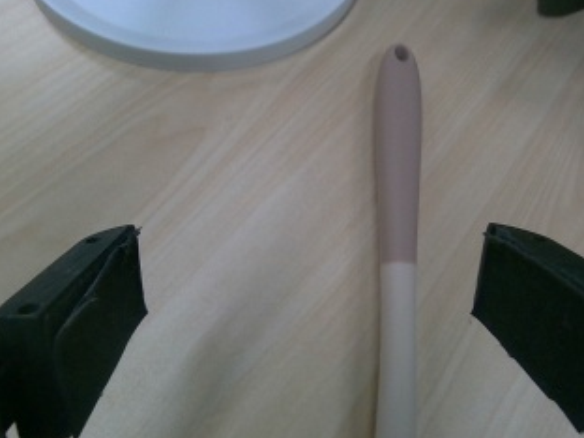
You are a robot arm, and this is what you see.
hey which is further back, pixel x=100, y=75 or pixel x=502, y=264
pixel x=100, y=75
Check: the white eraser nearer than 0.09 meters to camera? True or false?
not in this picture
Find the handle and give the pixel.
x=395, y=266
